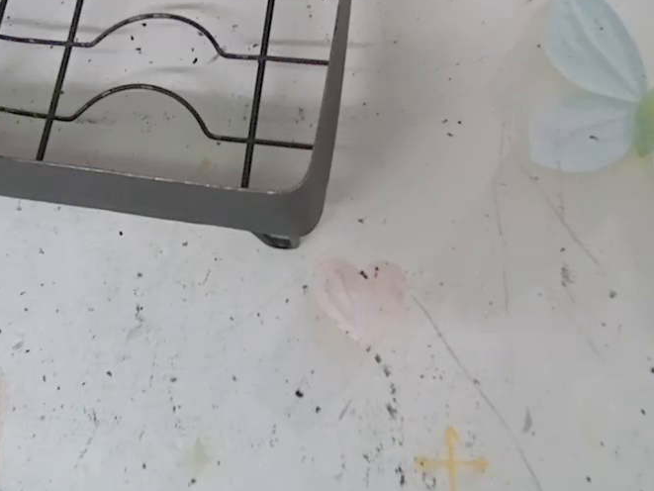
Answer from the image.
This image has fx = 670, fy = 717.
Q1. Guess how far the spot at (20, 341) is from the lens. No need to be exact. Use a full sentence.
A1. In camera coordinates, the spot at (20, 341) has a depth of 275 mm.

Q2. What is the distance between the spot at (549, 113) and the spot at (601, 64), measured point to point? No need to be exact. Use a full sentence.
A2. The spot at (601, 64) lies at a distance from the spot at (549, 113) of about 31 mm.

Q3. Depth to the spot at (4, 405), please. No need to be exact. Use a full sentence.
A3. The image puts the spot at (4, 405) at a depth of 270 mm.

